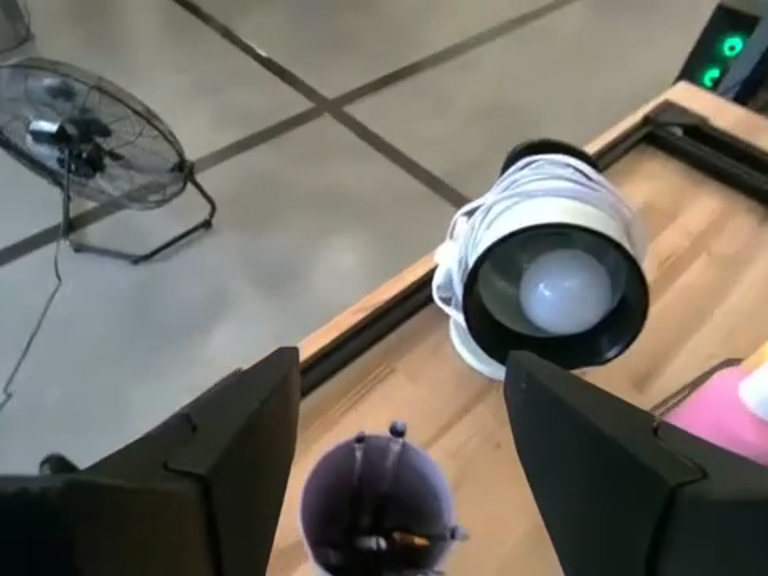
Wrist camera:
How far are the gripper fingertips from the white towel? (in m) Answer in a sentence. This image doesn't seem to have a white towel in it.
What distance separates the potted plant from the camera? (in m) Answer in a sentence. I can't spot any potted plant.
